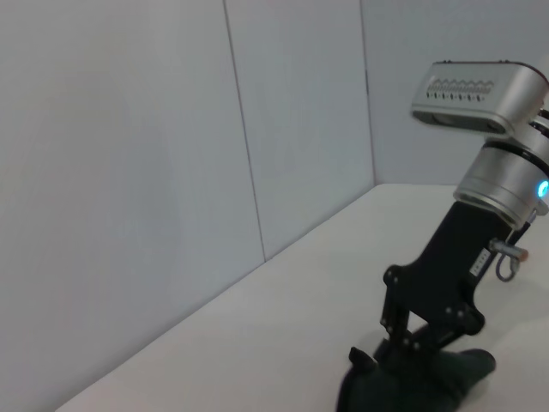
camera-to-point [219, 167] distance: 66.7 cm.
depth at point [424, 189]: 99.0 cm.
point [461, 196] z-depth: 40.1 cm.
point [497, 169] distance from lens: 39.1 cm.
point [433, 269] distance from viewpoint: 39.8 cm.
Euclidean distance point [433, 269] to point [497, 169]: 8.8 cm.
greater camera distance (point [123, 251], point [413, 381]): Point [123, 251].
